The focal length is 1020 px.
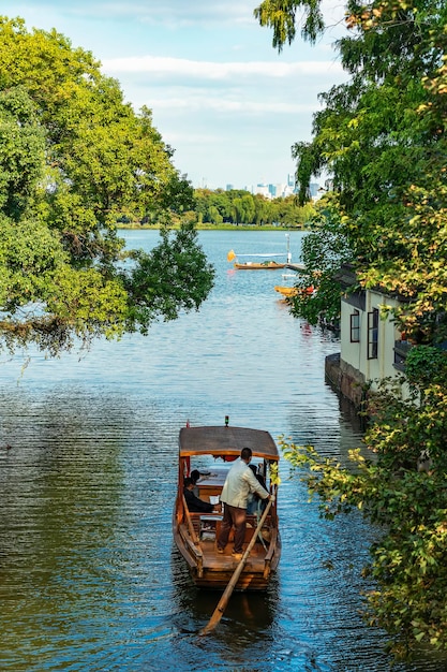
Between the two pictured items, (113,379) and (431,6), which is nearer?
(431,6)

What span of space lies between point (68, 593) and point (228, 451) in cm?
399

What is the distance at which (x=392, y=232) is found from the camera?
428 inches

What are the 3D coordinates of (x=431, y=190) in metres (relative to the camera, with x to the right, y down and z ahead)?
(2.10, -1.47, 10.33)

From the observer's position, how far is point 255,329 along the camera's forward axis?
70.6 m

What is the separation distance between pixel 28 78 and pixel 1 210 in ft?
15.1

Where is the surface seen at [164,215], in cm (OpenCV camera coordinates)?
(-201, -412, 3491)

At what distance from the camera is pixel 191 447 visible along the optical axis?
66.2 feet

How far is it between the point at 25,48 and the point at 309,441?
1500 cm

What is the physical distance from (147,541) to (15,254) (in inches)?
412

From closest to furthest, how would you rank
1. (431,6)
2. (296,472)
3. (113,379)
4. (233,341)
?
(431,6) → (296,472) → (113,379) → (233,341)

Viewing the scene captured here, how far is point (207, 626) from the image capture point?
16875 mm

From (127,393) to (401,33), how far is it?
2065cm

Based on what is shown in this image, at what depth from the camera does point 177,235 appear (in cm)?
3503

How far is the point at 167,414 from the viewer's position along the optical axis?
36656mm

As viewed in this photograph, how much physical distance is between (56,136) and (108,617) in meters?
19.3

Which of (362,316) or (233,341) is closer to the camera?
(362,316)

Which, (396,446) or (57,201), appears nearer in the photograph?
(396,446)

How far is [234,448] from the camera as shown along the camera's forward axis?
65.4ft

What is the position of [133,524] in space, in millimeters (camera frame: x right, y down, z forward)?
(-2044, 4270, 23188)

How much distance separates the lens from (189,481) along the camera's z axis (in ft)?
67.1

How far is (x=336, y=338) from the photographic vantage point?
6444 cm

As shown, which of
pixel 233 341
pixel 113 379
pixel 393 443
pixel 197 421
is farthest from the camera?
pixel 233 341
